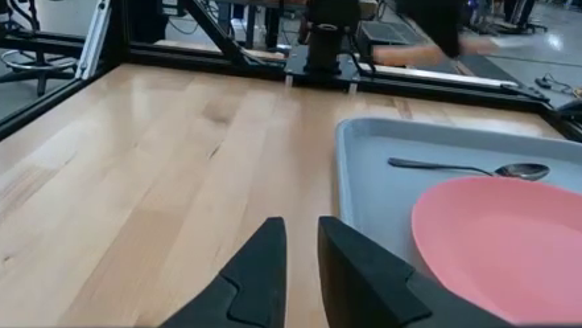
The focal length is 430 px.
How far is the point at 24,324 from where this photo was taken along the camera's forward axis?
23.8cm

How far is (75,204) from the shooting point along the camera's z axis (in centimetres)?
34.8

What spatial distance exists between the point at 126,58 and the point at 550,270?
666 millimetres

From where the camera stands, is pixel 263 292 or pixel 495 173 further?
pixel 495 173

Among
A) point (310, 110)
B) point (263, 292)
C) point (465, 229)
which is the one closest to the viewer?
point (263, 292)

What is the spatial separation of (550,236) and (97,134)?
18.26 inches

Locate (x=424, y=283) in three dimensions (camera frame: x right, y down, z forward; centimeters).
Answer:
(2.2, 2.0, 7.3)

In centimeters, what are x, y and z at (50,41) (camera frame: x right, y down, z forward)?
(-41.8, -21.3, 72.1)

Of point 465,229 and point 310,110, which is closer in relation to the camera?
point 465,229

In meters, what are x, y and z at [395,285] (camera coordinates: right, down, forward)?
(0.017, 0.020, 0.072)

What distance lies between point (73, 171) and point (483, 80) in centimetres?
71.3

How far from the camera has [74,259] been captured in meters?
0.29

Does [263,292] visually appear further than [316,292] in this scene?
No

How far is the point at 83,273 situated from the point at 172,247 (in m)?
0.06

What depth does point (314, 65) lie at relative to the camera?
2.395ft

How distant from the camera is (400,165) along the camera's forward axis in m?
0.49

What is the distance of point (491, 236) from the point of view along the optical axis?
1.244 ft

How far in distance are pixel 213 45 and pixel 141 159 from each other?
1.362ft

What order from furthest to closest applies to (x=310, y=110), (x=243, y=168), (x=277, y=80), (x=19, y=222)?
(x=277, y=80)
(x=310, y=110)
(x=243, y=168)
(x=19, y=222)

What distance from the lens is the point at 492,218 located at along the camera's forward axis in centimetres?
40.4

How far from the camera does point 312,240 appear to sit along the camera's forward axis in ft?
1.15

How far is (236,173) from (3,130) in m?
0.25

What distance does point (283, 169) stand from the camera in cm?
45.2
